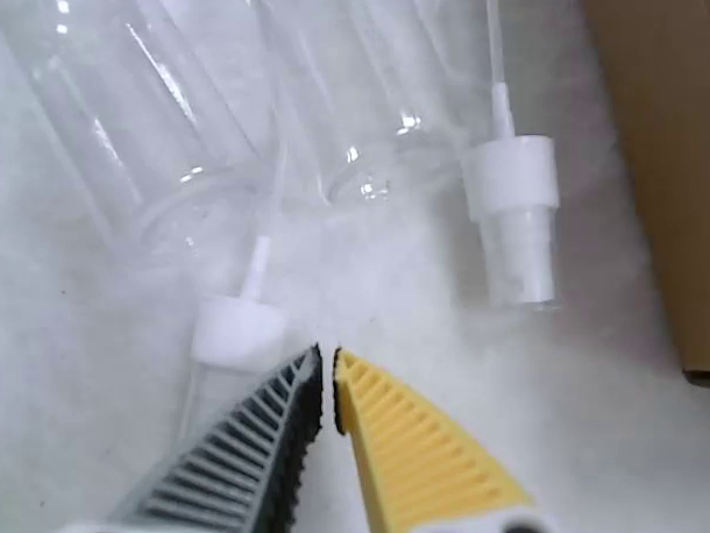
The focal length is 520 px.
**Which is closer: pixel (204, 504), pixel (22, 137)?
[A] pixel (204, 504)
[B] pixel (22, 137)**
A

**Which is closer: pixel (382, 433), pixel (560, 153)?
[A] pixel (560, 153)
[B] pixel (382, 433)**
B

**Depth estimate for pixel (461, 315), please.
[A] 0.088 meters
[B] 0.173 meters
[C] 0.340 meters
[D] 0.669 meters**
B

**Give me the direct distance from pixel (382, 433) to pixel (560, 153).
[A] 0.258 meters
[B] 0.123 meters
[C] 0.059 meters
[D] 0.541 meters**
B

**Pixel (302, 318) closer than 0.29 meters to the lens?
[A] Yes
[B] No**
A

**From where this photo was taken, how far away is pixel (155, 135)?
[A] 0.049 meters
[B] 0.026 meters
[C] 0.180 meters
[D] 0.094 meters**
C

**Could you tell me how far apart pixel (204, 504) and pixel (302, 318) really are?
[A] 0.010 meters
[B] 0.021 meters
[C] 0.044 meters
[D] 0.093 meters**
D

